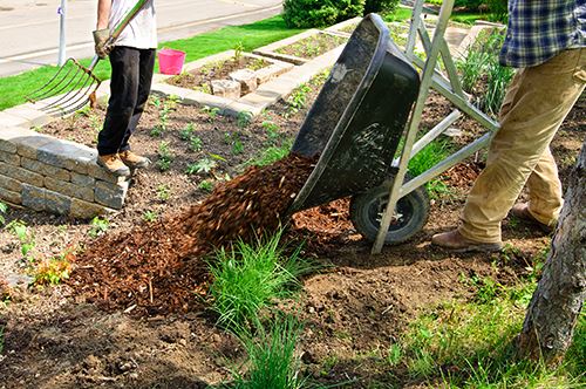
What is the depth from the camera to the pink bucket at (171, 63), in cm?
670.3
